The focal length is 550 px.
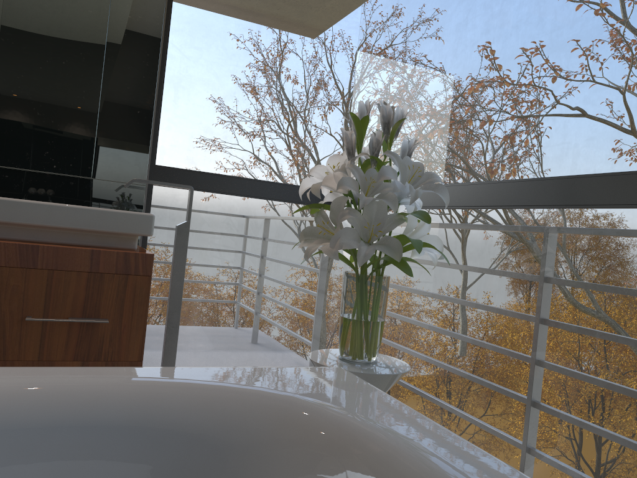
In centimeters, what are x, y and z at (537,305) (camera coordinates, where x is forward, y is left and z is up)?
(509, -202, -67)

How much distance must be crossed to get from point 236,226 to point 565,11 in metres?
3.19

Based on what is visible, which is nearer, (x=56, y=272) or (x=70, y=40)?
(x=56, y=272)

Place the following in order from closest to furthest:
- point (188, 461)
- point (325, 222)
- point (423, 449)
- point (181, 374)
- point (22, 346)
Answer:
point (423, 449)
point (188, 461)
point (181, 374)
point (325, 222)
point (22, 346)

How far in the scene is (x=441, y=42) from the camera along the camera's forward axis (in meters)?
4.42

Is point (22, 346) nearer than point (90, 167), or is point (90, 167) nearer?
point (22, 346)

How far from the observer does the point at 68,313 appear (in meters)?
1.94

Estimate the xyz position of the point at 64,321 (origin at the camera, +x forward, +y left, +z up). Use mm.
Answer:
(1882, 867, -300)

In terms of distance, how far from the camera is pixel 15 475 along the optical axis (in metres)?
0.96

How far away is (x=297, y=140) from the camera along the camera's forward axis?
64.3ft

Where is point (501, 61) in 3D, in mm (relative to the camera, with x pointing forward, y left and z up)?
(3887, -1286, 1213)

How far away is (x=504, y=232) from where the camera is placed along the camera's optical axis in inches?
514

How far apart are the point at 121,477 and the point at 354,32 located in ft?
18.0

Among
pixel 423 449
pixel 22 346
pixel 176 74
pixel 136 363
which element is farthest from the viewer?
pixel 176 74

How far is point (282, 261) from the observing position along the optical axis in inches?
326

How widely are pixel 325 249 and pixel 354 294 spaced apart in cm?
18

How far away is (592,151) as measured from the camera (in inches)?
129

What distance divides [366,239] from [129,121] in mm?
1397

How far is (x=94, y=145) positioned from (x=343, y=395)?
172 centimetres

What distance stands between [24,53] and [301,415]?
197 cm

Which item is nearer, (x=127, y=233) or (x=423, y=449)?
(x=423, y=449)

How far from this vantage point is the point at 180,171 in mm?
2552

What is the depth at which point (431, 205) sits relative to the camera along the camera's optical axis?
2.15 metres
